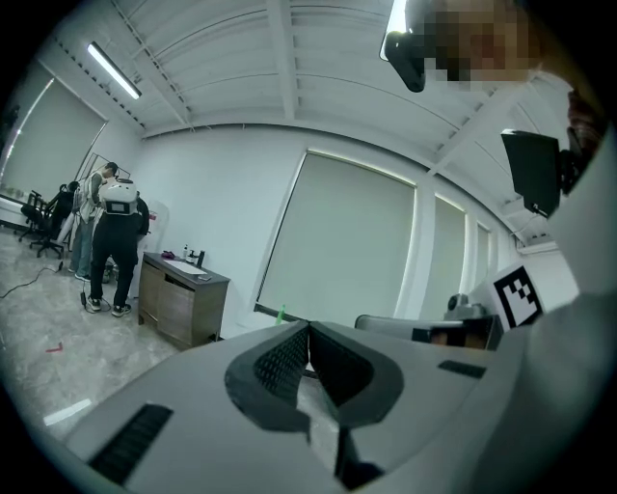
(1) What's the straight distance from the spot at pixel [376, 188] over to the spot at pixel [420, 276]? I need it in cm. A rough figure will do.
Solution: 119 cm
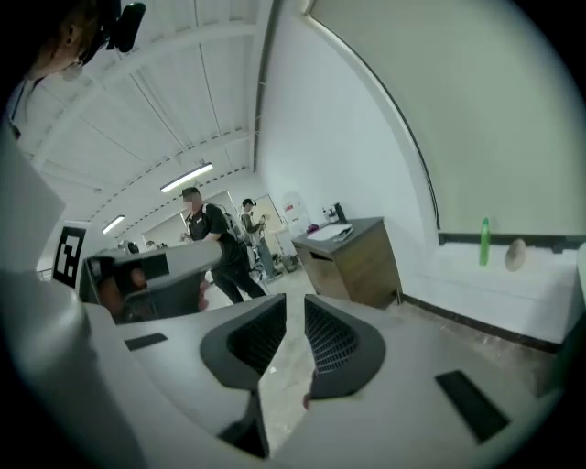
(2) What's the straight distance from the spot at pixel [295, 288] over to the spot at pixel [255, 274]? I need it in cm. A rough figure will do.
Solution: 165 cm
